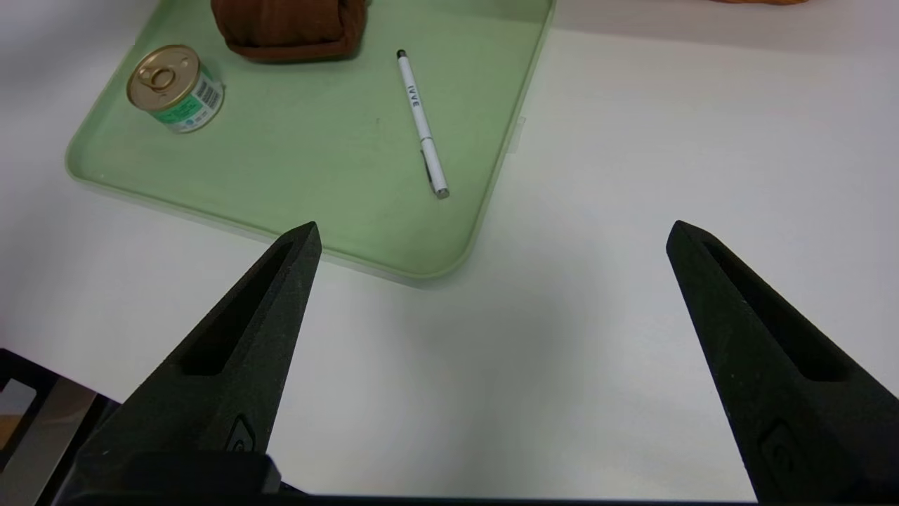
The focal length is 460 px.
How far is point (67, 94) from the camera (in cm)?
44.1
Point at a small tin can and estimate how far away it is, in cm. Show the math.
Position in the image: (176, 90)
Endpoints: (142, 60), (212, 117)
Span in pixels = √((212 - 142)² + (117 - 60)²) = 90 px
Real span ≈ 7.3 cm
Distance from the camera = focal length · real span / span in pixels = 460 · 7.3 / 90 = 37.3 cm
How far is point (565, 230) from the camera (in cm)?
29.7
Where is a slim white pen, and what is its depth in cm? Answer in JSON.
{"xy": [429, 150], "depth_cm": 32.5}
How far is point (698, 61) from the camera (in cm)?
31.8
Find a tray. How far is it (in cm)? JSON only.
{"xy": [304, 155], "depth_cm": 35.6}
